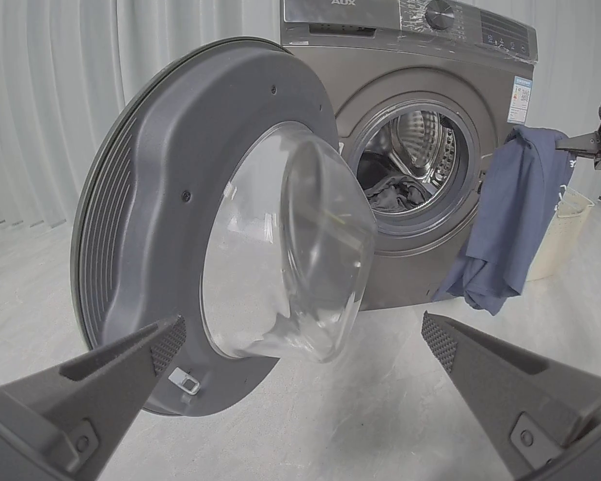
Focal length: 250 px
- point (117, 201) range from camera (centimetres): 13.0
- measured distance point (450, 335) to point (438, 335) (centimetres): 1.0
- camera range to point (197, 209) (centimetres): 16.3
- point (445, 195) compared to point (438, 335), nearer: point (438, 335)
